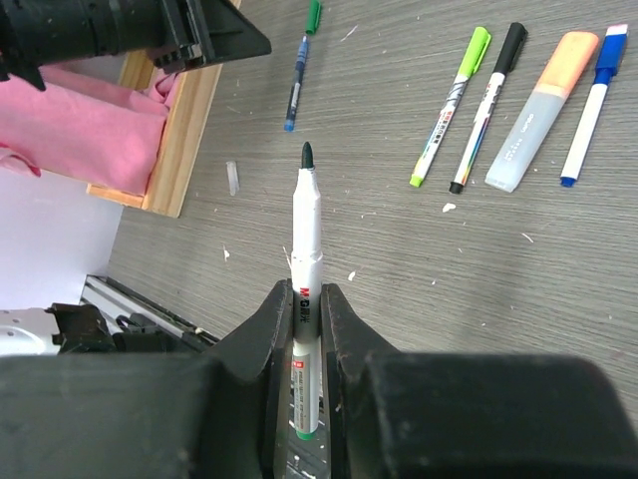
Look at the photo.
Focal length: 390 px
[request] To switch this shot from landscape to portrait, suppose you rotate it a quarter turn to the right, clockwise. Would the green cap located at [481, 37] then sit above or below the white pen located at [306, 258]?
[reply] below
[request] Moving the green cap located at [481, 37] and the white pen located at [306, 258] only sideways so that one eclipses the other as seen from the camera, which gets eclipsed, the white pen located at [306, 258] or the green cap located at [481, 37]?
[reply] the green cap
